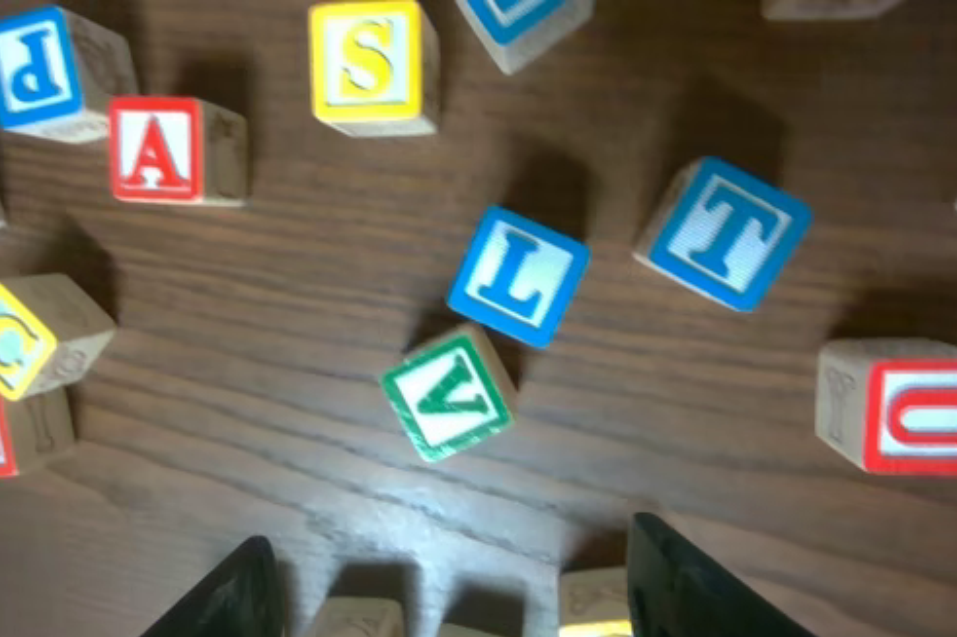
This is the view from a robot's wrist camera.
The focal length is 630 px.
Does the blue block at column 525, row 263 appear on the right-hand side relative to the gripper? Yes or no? Yes
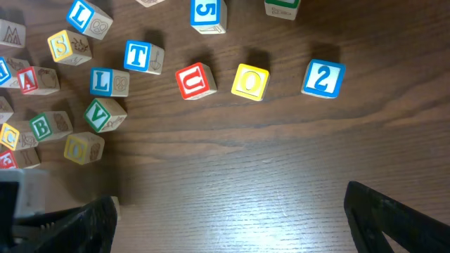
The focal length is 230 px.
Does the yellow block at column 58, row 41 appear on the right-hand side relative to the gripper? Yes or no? No
